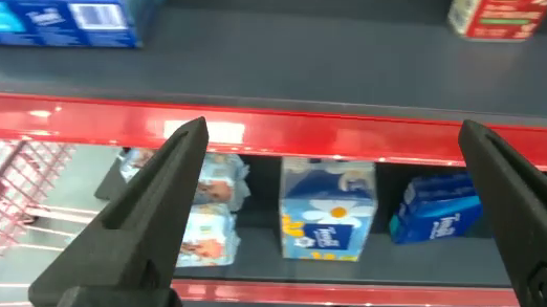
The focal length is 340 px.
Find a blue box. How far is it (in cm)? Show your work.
Position in the image: (329, 193)
Edges: (280, 207), (374, 212)
Size in pixels = sqrt((374 - 280)^2 + (212 - 207)^2) = 94 px
Actual size: about 13.7 cm
Distance = focal length * actual size / size in pixels = 340 * 13.7 / 94 = 49.6 cm
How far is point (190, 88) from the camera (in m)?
0.292
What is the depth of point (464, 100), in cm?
30.2
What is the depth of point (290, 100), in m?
0.288
